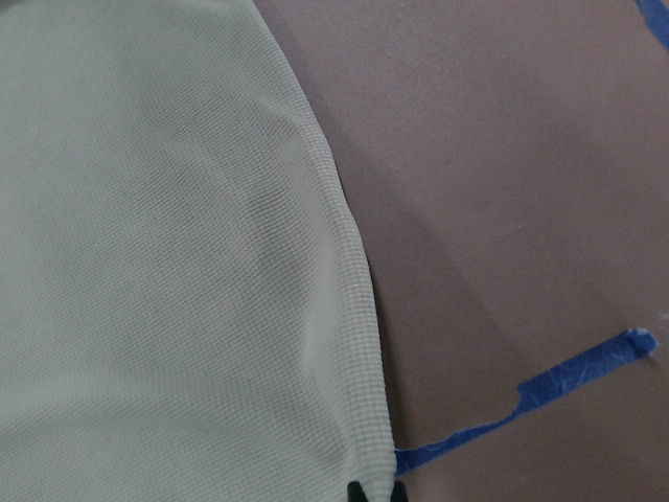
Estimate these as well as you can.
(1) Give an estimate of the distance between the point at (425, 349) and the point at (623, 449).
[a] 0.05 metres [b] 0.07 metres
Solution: [b]
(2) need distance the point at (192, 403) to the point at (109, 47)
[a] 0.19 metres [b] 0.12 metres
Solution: [a]
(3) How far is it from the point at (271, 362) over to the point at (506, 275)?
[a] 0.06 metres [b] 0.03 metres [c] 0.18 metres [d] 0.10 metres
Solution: [d]
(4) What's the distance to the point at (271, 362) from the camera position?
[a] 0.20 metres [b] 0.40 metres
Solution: [a]
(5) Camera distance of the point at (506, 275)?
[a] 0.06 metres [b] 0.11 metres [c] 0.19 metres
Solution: [c]
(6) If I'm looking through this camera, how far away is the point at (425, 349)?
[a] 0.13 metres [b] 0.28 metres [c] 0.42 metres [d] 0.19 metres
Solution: [d]
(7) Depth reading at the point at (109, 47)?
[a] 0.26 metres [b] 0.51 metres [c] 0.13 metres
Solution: [a]
